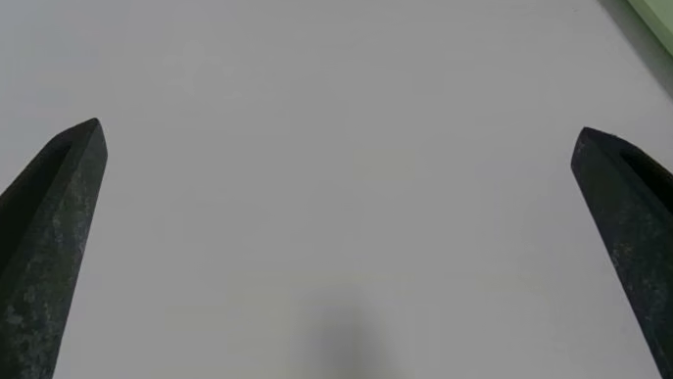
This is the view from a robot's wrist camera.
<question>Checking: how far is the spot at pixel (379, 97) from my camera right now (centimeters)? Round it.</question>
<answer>28 cm</answer>
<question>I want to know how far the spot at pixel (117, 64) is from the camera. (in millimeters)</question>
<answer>304 mm</answer>
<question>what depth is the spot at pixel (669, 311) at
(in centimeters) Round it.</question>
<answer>10 cm</answer>
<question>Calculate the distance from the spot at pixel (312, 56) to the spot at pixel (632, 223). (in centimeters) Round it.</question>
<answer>22 cm</answer>
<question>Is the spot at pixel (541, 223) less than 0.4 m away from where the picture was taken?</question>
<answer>Yes</answer>
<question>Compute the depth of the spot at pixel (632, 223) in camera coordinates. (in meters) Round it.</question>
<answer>0.11 m</answer>
